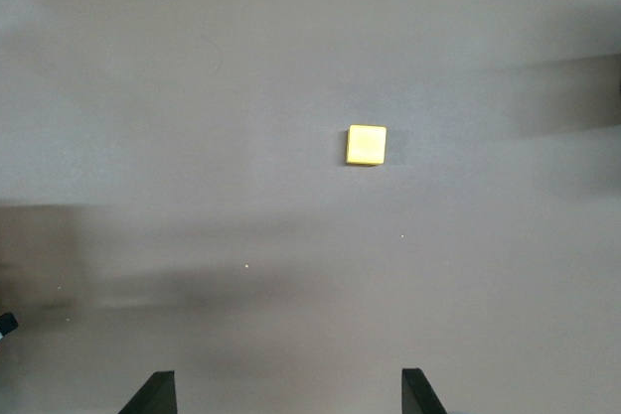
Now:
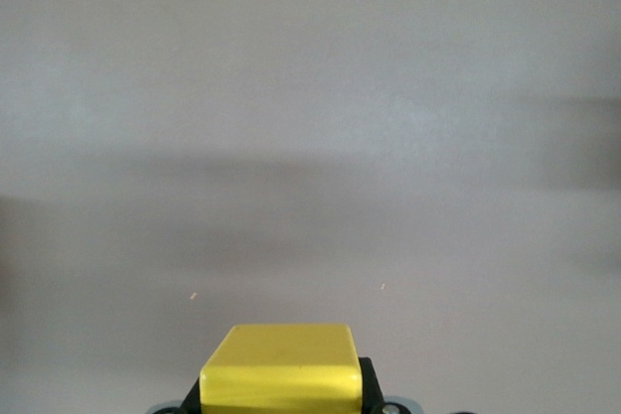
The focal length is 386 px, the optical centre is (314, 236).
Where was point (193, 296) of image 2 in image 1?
[245, 268]
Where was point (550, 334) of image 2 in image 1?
[547, 258]
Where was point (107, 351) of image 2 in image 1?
[176, 328]
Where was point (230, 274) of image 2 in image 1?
[274, 244]
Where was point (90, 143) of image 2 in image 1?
[152, 151]
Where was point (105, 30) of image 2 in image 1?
[159, 61]
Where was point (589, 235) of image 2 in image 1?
[563, 171]
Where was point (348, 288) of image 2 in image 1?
[374, 242]
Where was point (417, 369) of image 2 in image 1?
[442, 306]
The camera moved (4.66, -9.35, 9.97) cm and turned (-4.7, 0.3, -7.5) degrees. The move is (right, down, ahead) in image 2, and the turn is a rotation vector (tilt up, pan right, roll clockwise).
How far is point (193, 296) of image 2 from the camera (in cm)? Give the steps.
Same point in image 1: (245, 268)
Lens distortion: small
With the camera's turn undone = (245, 268) rotated by (4.7, -0.3, 7.5) degrees = (242, 227)
Shift in y = 227 - 296 = -69 px
Pixels from centre = 227 - 236 = -9 px
Depth = (focal length * move down - pixels from centre * move ahead) / shift = (386 * (-9.35) - (-9) * 9.97) / (-69) = (-3609.1 - (-89.73)) / (-69) = -3519.37 / (-69) = 51.0 cm
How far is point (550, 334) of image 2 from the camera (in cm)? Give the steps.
Same point in image 1: (547, 258)
Lens distortion: small
With the camera's turn undone = (547, 258) rotated by (4.7, -0.3, 7.5) degrees = (540, 256)
Shift in y = 256 - 334 = -78 px
Pixels from centre = 256 - 236 = 20 px
Depth = (focal length * move down - pixels from centre * move ahead) / shift = (386 * (-9.35) - 20 * 9.97) / (-78) = (-3609.1 - 199.4) / (-78) = -3808.5 / (-78) = 48.8 cm
